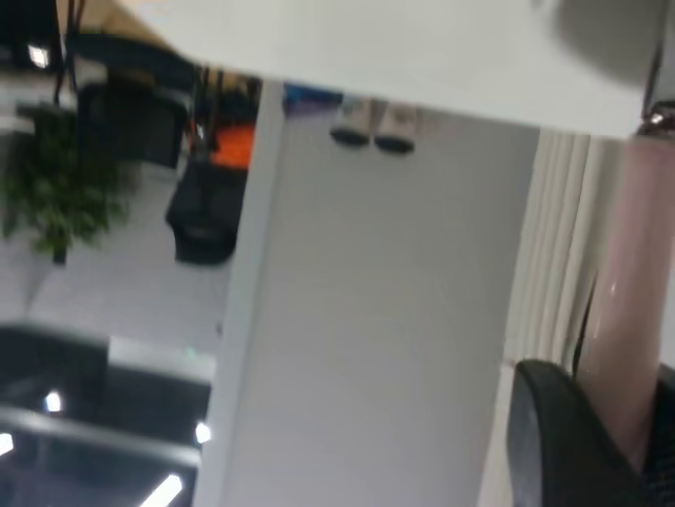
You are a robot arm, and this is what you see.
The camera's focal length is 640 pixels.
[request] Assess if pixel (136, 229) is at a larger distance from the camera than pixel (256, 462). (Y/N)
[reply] Y
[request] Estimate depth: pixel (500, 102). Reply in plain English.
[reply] The z-distance from the camera to pixel (500, 102) is 1.8 ft.
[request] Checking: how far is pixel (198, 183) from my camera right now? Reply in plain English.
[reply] In camera coordinates, pixel (198, 183) has a depth of 11.5 ft.
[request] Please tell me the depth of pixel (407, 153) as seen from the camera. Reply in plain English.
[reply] In camera coordinates, pixel (407, 153) has a depth of 4.8 ft.
